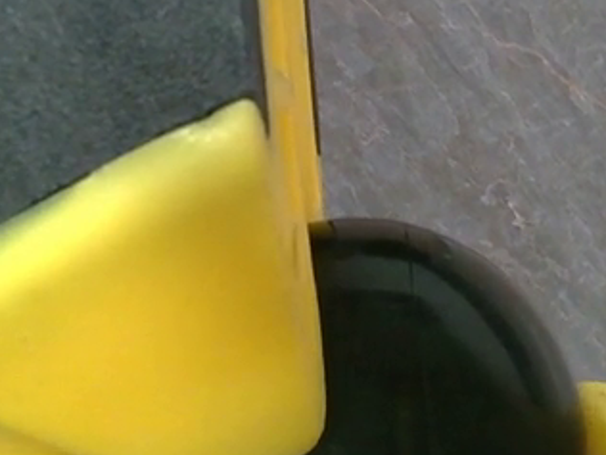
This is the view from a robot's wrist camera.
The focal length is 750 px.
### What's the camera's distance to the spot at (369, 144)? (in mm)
Around 482 millimetres

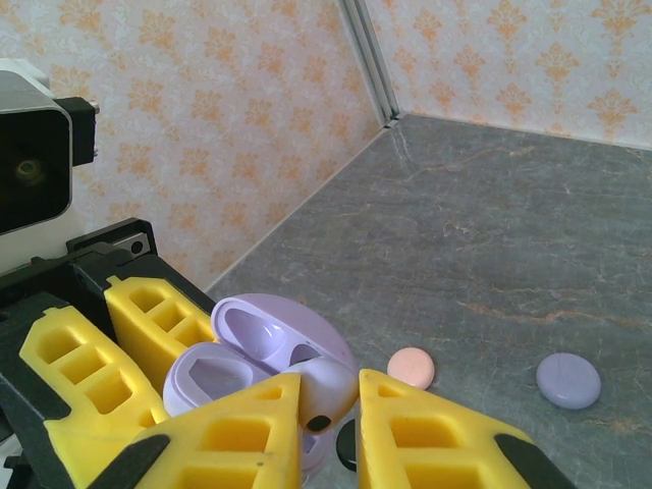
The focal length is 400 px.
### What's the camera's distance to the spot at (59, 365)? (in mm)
Around 111 millimetres

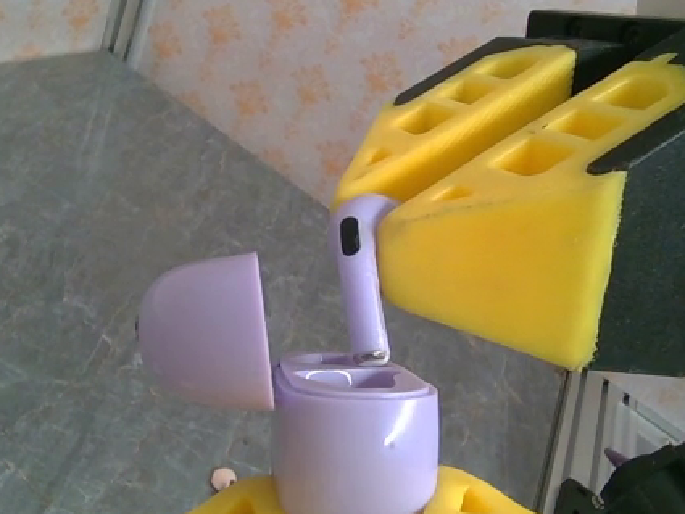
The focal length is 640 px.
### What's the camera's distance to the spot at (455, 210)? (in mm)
Around 99 millimetres

